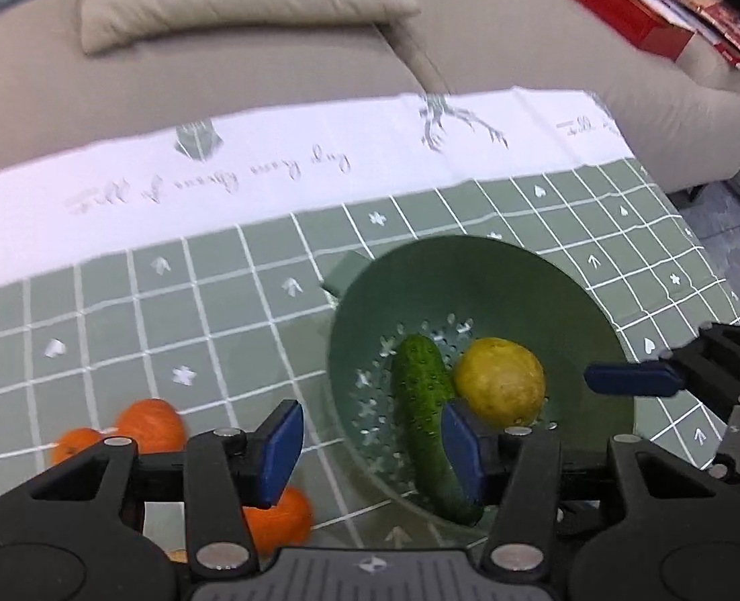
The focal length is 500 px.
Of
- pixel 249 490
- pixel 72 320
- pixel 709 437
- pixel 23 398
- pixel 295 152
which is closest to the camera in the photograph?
pixel 249 490

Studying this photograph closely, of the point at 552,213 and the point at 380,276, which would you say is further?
the point at 552,213

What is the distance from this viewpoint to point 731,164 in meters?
1.018

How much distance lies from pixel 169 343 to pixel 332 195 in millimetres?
195

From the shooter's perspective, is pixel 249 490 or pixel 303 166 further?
pixel 303 166

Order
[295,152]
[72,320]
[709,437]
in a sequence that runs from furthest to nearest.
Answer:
[295,152] → [709,437] → [72,320]

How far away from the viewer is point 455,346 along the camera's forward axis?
370mm

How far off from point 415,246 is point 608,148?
40.0 centimetres

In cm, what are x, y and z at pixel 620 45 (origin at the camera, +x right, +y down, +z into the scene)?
(48.3, -48.9, 78.8)

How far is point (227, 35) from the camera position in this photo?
0.552m

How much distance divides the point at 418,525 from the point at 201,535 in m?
0.257

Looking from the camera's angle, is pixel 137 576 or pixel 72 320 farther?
pixel 72 320

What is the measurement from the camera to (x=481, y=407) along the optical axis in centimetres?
29.4

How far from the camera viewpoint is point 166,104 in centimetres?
47.6

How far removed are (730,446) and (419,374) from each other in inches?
7.69

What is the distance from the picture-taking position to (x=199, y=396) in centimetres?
31.7

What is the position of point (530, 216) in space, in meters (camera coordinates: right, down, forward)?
(0.157, -0.082, 0.467)

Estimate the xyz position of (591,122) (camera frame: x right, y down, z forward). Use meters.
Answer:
(0.296, -0.237, 0.592)

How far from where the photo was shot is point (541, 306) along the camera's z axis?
343 mm

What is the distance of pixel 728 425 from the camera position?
146mm

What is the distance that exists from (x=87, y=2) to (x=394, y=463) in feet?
2.088

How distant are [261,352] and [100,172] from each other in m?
0.248

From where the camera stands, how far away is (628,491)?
0.239 ft
